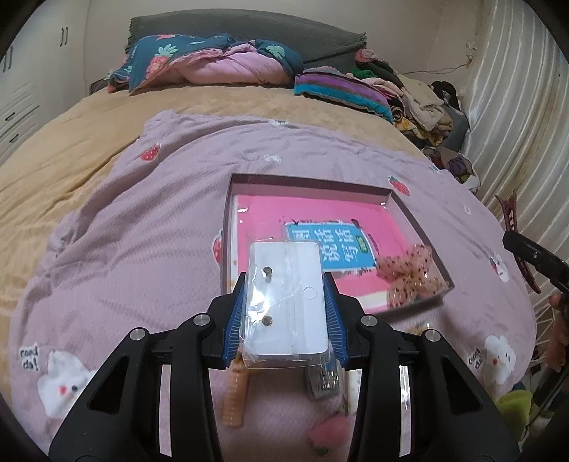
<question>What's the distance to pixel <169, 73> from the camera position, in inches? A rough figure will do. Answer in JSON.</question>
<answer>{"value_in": 31}</answer>
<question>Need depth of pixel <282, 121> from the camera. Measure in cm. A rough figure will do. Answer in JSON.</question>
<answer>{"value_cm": 58}</answer>
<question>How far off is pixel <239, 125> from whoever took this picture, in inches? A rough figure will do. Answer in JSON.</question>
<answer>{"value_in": 20}</answer>
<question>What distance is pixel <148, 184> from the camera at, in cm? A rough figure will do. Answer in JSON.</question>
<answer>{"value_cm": 29}</answer>
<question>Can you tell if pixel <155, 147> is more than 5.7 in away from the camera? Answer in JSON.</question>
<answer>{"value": true}</answer>
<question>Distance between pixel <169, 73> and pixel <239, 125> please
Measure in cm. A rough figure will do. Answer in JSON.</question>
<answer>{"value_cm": 77}</answer>
